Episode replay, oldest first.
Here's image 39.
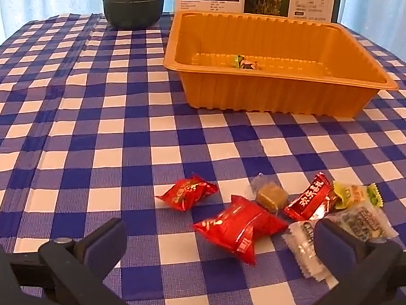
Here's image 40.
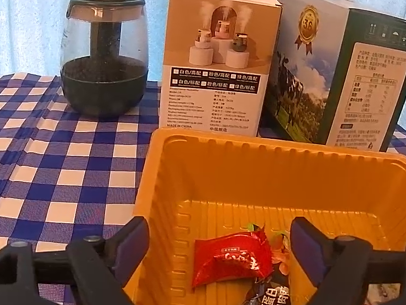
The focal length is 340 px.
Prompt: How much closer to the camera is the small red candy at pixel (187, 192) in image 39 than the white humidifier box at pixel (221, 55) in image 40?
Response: 14 cm

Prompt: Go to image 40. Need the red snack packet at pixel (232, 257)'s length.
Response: ~6 cm

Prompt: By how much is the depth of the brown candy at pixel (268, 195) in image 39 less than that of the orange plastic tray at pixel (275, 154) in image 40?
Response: 4 cm

